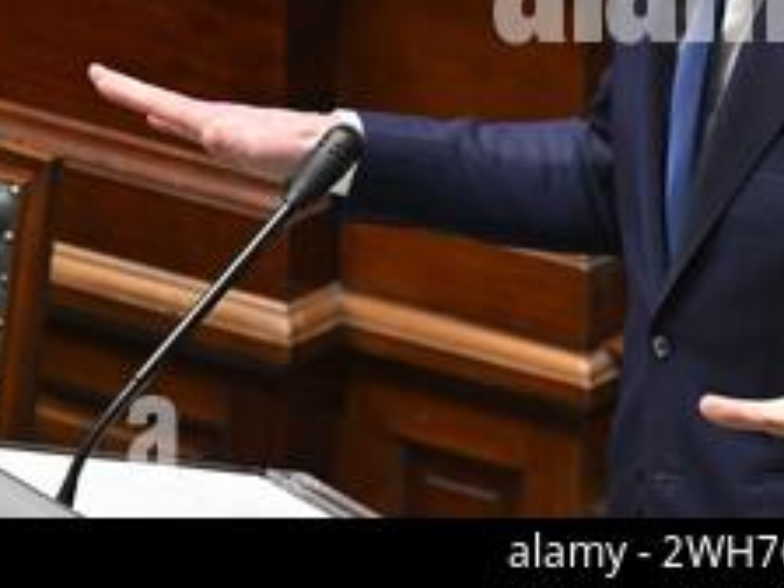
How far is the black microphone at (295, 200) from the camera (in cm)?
657.4
